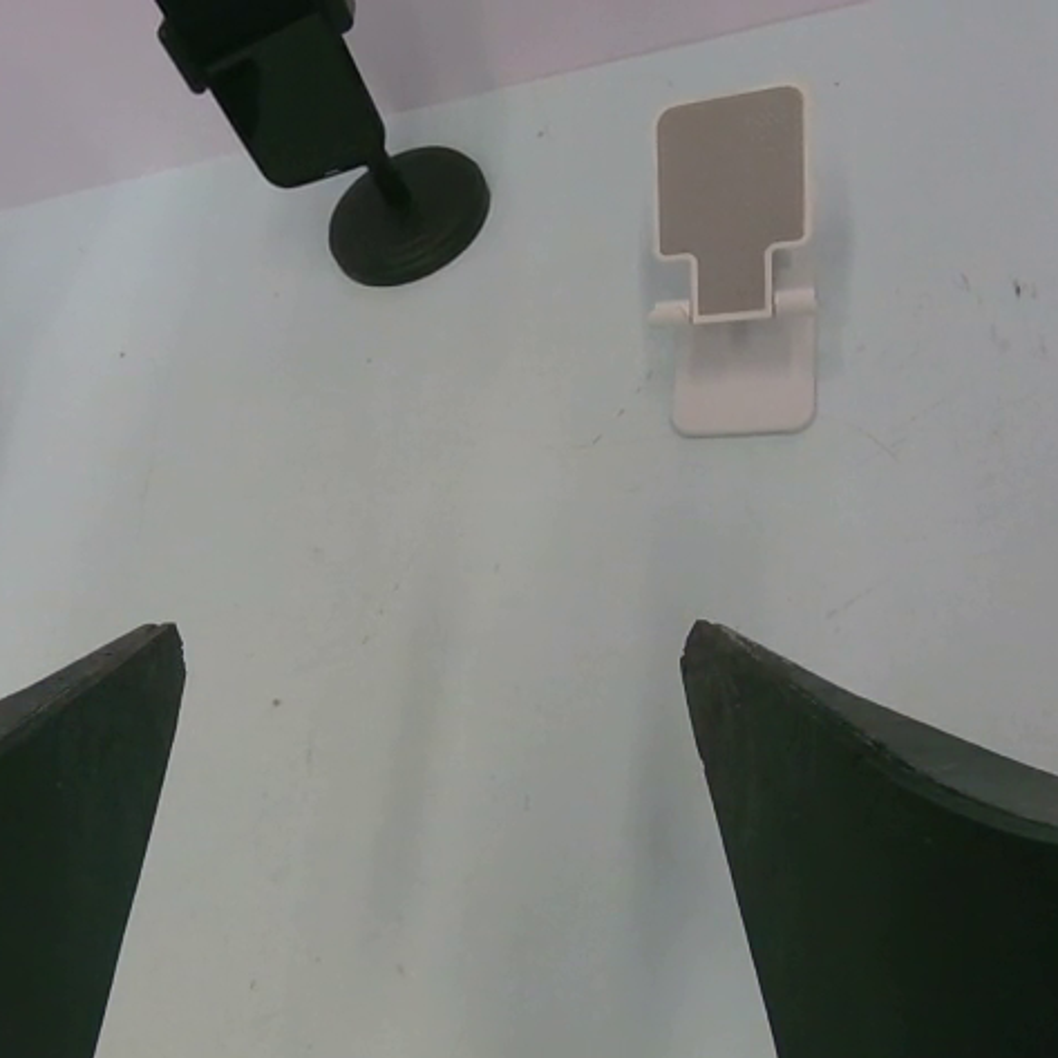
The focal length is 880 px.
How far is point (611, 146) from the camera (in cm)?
54.9
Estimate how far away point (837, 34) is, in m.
0.521
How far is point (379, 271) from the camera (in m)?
0.562
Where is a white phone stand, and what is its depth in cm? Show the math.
Position in the image: (732, 177)
Edges: (723, 99), (738, 434)
Span in pixels = √((738 − 723)² + (434 − 99)²) = 335 px
True span ≈ 14.8 cm
Distance = focal length × true span ÷ span in pixels = 880 × 14.8 ÷ 335 = 38.9 cm
